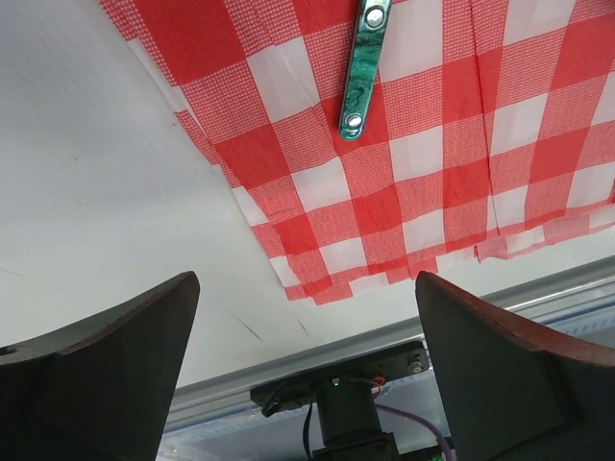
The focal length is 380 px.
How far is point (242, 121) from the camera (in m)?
0.173
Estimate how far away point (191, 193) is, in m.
0.207
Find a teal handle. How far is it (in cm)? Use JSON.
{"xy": [372, 19], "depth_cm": 14.1}
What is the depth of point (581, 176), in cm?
22.9
